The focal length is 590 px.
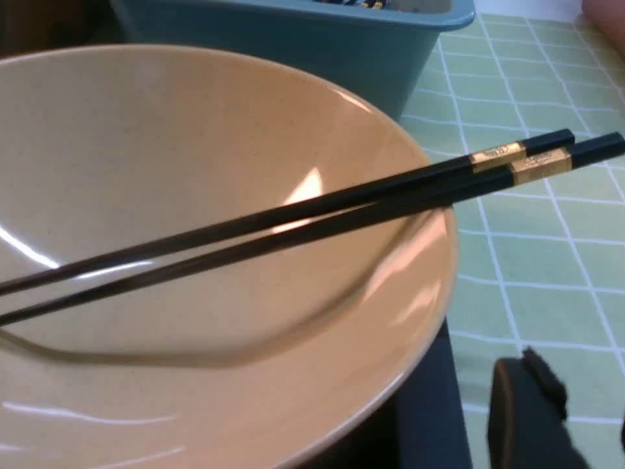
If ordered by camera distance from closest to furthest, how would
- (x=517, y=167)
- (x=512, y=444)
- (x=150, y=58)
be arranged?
(x=512, y=444) → (x=517, y=167) → (x=150, y=58)

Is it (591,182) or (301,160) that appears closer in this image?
(301,160)

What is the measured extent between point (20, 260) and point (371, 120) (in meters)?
0.144

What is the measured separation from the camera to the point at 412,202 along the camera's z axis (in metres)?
0.173

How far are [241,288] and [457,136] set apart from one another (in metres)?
0.218

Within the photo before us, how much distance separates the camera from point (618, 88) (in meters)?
0.455

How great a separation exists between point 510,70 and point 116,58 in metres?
0.340

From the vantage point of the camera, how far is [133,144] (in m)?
0.248

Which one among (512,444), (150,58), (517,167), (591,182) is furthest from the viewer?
(591,182)

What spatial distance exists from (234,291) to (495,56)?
0.354 meters

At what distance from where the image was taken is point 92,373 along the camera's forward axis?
0.217 meters

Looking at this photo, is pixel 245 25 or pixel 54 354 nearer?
pixel 54 354

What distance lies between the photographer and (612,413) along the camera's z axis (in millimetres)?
240

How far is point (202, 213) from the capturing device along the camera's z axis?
0.828ft

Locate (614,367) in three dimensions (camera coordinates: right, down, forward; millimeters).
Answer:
(136, 60, 258)

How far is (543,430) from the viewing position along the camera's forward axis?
0.087 meters

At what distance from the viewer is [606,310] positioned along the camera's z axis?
0.925ft

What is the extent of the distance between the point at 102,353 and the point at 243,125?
0.339 ft

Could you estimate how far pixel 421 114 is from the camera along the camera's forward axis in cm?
41.2

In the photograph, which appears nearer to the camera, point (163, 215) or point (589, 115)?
point (163, 215)

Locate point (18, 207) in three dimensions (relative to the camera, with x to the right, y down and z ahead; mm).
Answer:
(-113, -10, 236)

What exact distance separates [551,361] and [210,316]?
15.1 centimetres

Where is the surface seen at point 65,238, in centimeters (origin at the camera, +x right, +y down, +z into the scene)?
(-9.8, 0.2, 24.3)
